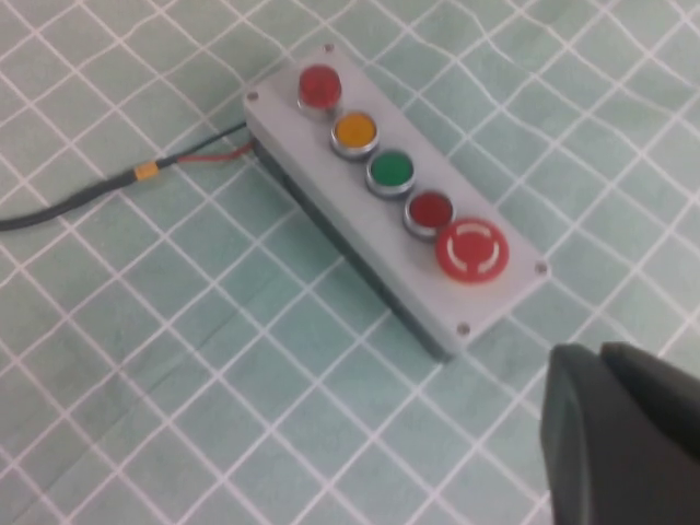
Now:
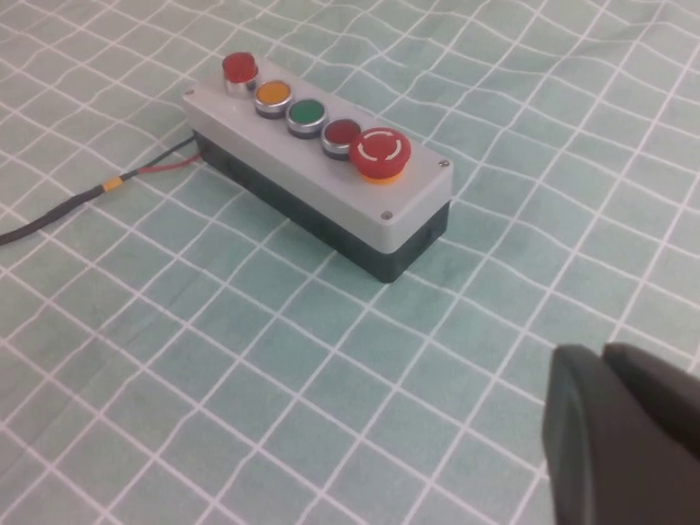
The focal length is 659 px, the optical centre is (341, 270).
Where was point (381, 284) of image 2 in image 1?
[434, 363]
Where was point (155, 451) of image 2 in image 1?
[176, 522]
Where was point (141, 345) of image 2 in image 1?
[166, 392]
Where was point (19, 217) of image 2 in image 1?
[36, 194]
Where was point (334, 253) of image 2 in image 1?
[388, 312]
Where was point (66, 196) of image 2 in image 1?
[92, 175]
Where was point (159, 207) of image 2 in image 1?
[198, 211]
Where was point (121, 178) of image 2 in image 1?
[158, 165]
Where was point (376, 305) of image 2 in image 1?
[426, 390]
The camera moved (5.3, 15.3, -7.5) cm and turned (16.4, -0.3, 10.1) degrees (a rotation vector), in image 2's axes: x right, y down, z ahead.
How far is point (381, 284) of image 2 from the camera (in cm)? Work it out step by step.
Match in image 1: (434, 363)
Lens distortion: small
Corrected for the turn = (434, 363) rotated by (-16.4, 0.3, -10.1) degrees = (479, 548)
Shift in y = 548 - 284 = 264 px
Pixels from centre = 548 - 270 = 278 px
Depth = (focal length * move down - pixels from centre * move ahead) / shift = (659 * 15.3 - 278 * (-7.5)) / 264 = (10082.7 - (-2085)) / 264 = 12167.7 / 264 = 46.1 cm
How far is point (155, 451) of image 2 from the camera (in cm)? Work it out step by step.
Match in image 1: (176, 522)
Lens distortion: small
Corrected for the turn = (176, 522) rotated by (-16.4, 0.3, -10.1) degrees = (224, 803)
Shift in y = 803 - 451 = 352 px
Pixels from centre = 803 - 270 = 533 px
Depth = (focal length * move down - pixels from centre * move ahead) / shift = (659 * 15.3 - 533 * (-7.5)) / 352 = (10082.7 - (-3997.5)) / 352 = 14080.2 / 352 = 40.0 cm
